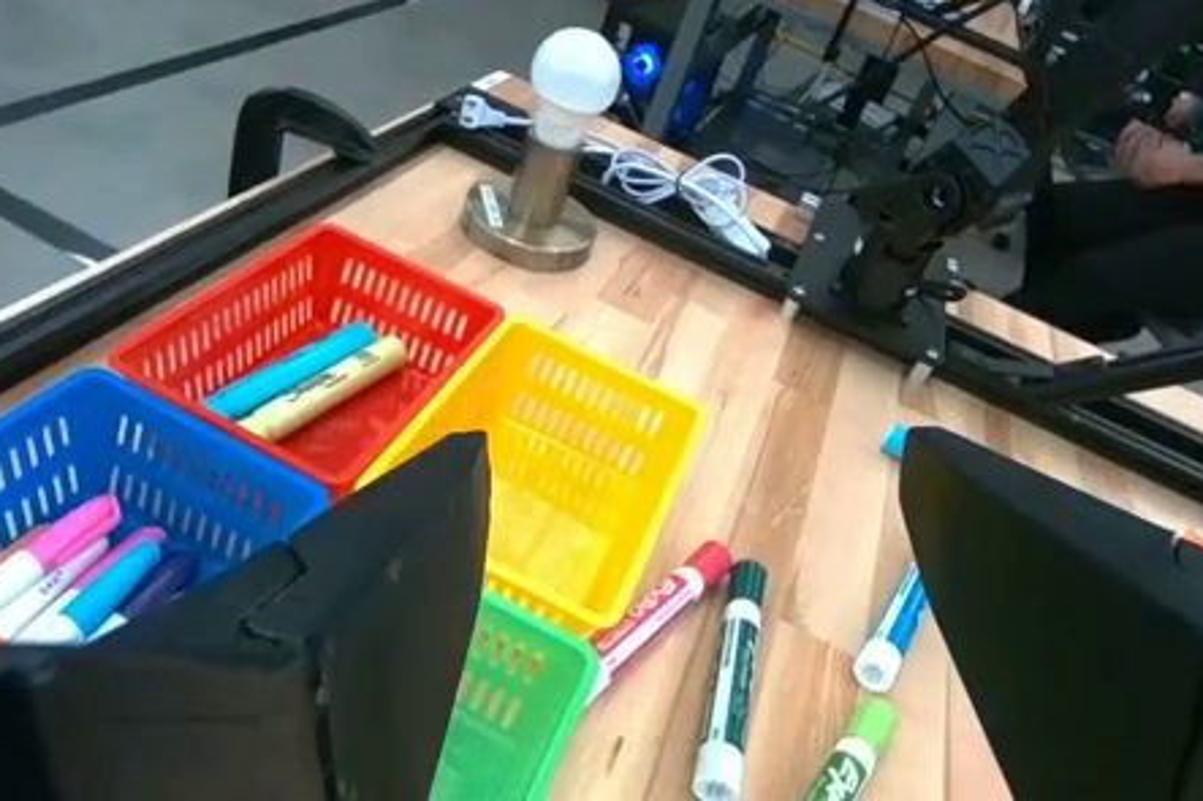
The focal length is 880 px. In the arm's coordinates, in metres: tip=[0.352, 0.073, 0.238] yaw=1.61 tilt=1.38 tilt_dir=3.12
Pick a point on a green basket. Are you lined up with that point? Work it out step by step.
Green basket: at (525, 688)
Spot straight below the gripper: below the picture
Error right in the picture ~ 0.012 m
Error up in the picture ~ 0.120 m
Picture right, in the arm's axes = (cos(yaw), sin(yaw)) = (cos(1.61), sin(1.61)) = (-0.039, 0.999)
Picture up, in the arm's axes = (-sin(yaw), cos(yaw)) = (-0.999, -0.039)
Move = error right * picture right + error up * picture up = 0.012 * (-0.039, 0.999) + 0.120 * (-0.999, -0.039) = (-0.120, 0.007) m
Goal = tip + move = (0.352, 0.073) + (-0.120, 0.007) = (0.232, 0.080) m
Length of the move = sqrt((-0.120)**2 + 0.007**2) = 0.120 m
Lined up (within 0.02 m)? 0.120 >= 0.02, so no
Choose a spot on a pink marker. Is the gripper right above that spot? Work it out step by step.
Pink marker: at (707, 566)
Spot straight below the gripper: below the picture
Error right in the picture ~ 0.094 m
Error up in the picture ~ 0.213 m
Picture right, in the arm's axes = (cos(yaw), sin(yaw)) = (cos(1.61), sin(1.61)) = (-0.039, 0.999)
Picture up, in the arm's axes = (-sin(yaw), cos(yaw)) = (-0.999, -0.039)
Move = error right * picture right + error up * picture up = 0.094 * (-0.039, 0.999) + 0.213 * (-0.999, -0.039) = (-0.216, 0.086) m
Goal = tip + move = (0.352, 0.073) + (-0.216, 0.086) = (0.136, 0.159) m
Length of the move = sqrt((-0.216)**2 + 0.086**2) = 0.232 m
Lined up (within 0.02 m)? 0.232 >= 0.02, so no
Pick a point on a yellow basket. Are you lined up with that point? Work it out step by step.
Yellow basket: at (593, 433)
Spot straight below the gripper: below the picture
Error right in the picture ~ 0.033 m
Error up in the picture ~ 0.281 m
Picture right, in the arm's axes = (cos(yaw), sin(yaw)) = (cos(1.61), sin(1.61)) = (-0.039, 0.999)
Picture up, in the arm's axes = (-sin(yaw), cos(yaw)) = (-0.999, -0.039)
Move = error right * picture right + error up * picture up = 0.033 * (-0.039, 0.999) + 0.281 * (-0.999, -0.039) = (-0.282, 0.022) m
Goal = tip + move = (0.352, 0.073) + (-0.282, 0.022) = (0.070, 0.095) m
Length of the move = sqrt((-0.282)**2 + 0.022**2) = 0.283 m
Lined up (within 0.02 m)? 0.283 >= 0.02, so no
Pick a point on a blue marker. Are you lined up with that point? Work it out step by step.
Blue marker: at (313, 357)
Spot straight below the gripper: below the picture
Error right in the picture ~ -0.115 m
Error up in the picture ~ 0.286 m
Picture right, in the arm's axes = (cos(yaw), sin(yaw)) = (cos(1.61), sin(1.61)) = (-0.039, 0.999)
Picture up, in the arm's axes = (-sin(yaw), cos(yaw)) = (-0.999, -0.039)
Move = error right * picture right + error up * picture up = -0.115 * (-0.039, 0.999) + 0.286 * (-0.999, -0.039) = (-0.281, -0.126) m
Goal = tip + move = (0.352, 0.073) + (-0.281, -0.126) = (0.071, -0.053) m
Length of the move = sqrt((-0.281)**2 + (-0.126)**2) = 0.308 m
Lined up (within 0.02 m)? 0.308 >= 0.02, so no
